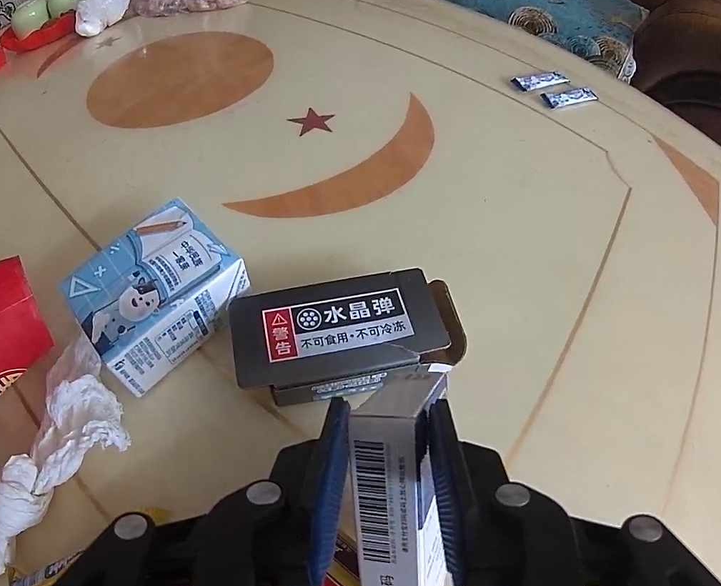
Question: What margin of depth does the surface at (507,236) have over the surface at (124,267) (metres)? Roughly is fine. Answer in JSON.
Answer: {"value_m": 0.09}

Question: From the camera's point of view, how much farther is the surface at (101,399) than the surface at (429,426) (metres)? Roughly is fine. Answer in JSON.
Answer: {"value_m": 0.08}

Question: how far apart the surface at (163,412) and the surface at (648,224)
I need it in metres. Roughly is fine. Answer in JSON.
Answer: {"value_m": 0.38}

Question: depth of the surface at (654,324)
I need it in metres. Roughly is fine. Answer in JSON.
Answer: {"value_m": 0.25}

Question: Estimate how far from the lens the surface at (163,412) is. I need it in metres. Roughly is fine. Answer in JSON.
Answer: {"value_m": 0.21}

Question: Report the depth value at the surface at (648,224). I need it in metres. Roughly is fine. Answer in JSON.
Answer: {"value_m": 0.31}

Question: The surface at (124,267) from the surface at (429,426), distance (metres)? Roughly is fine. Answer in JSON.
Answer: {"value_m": 0.17}

